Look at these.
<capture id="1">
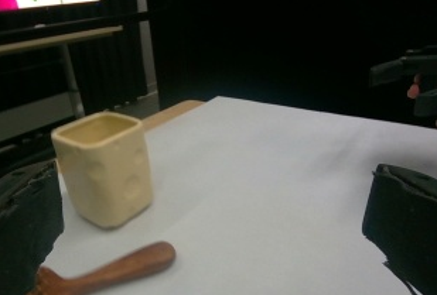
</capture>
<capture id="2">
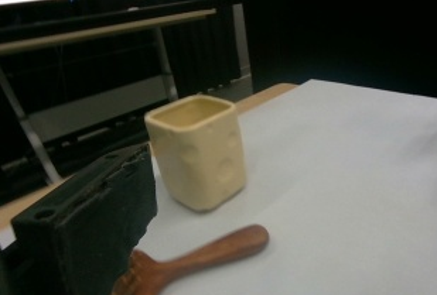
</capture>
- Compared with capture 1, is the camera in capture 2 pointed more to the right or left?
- Left.
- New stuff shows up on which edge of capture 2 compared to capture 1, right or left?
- Left.
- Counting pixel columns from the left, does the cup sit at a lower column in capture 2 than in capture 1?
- No.
